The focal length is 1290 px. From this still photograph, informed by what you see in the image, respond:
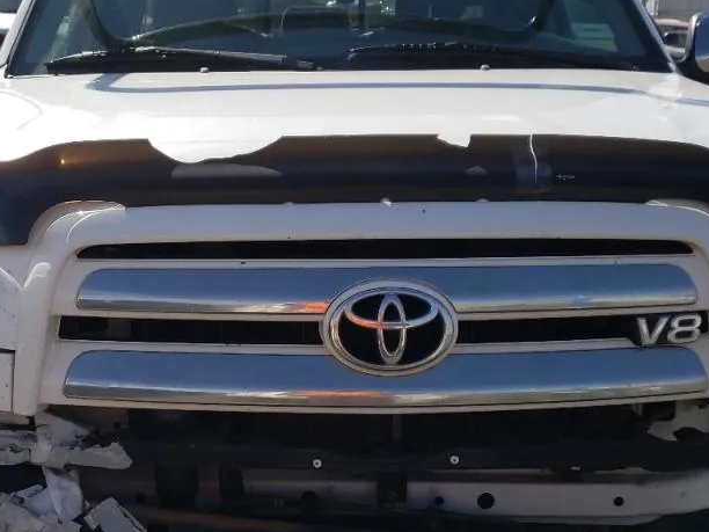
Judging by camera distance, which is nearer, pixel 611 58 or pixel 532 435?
pixel 532 435

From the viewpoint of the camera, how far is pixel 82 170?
7.46 ft

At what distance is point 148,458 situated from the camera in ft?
7.39

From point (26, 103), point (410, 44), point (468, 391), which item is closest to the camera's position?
point (468, 391)

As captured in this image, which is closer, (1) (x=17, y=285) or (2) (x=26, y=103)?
(1) (x=17, y=285)

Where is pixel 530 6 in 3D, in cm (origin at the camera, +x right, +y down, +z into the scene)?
(51, -76, 380)

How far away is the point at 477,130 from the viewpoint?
2.43 metres

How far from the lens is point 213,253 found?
2.27m

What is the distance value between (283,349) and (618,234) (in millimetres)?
626

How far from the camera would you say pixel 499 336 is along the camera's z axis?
7.52 feet

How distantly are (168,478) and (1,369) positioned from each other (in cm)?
36

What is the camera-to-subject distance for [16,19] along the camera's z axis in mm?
3778

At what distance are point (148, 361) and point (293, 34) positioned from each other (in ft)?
5.12

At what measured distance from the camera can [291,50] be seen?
349cm

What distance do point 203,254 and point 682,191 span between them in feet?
2.84

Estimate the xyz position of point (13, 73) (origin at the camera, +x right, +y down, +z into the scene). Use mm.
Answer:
(-944, -532, 3561)

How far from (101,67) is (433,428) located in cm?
160

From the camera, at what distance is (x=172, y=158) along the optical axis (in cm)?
227

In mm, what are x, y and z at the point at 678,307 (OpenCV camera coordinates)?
(578, 75, 2301)

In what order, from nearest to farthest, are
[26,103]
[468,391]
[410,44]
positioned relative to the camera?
[468,391]
[26,103]
[410,44]

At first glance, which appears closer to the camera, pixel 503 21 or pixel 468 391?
pixel 468 391

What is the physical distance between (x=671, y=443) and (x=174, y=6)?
207 centimetres

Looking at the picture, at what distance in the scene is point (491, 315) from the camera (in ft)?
7.35
